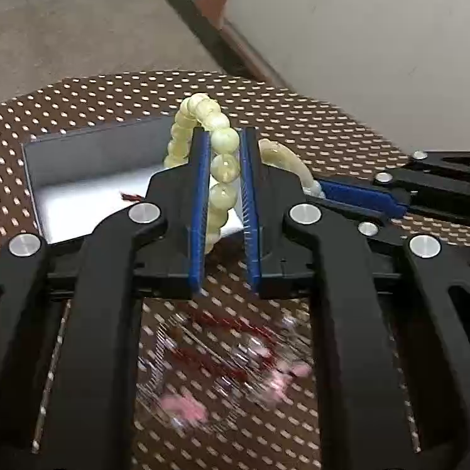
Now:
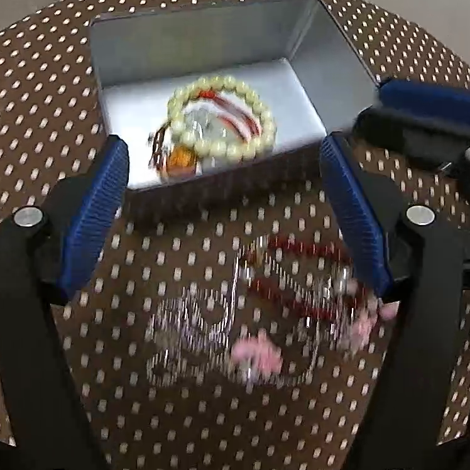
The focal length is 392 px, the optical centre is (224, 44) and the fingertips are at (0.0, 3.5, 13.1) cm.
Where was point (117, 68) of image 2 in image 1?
[59, 170]
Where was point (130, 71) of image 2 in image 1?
[73, 173]
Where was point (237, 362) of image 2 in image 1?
[167, 412]
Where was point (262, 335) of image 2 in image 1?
[185, 392]
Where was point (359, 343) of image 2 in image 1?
[275, 397]
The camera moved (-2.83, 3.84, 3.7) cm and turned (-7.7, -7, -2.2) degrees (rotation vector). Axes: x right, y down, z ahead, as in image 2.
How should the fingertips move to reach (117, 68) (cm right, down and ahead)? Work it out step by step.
Same point in image 1: (59, 170)
Lens distortion: too large to triangulate
Depth by eye ≈ 22.9 cm
Right of the camera ≈ -6.5 cm
Down from the camera ≈ 1.5 cm
From the fingertips = (right, down, depth) − fingertips = (-6.5, 1.5, 22.9) − (0.0, 3.5, 13.1) = (-6.5, -2.0, 9.8) cm
Is that point where the fingertips would close? no
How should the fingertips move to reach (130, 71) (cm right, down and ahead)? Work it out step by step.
Same point in image 1: (73, 173)
Lens distortion: too large to triangulate
Depth by eye ≈ 23.7 cm
Right of the camera = (x − centre x) × depth ÷ focal length = (130 − 224) × 23.7 ÷ 392 = -5.7 cm
Down from the camera = (y − centre y) × depth ÷ focal length = (71 − 44) × 23.7 ÷ 392 = 1.6 cm
From the fingertips = (right, down, depth) − fingertips = (-5.7, 1.6, 23.7) − (0.0, 3.5, 13.1) = (-5.7, -1.9, 10.6) cm
Is that point where the fingertips would close? no
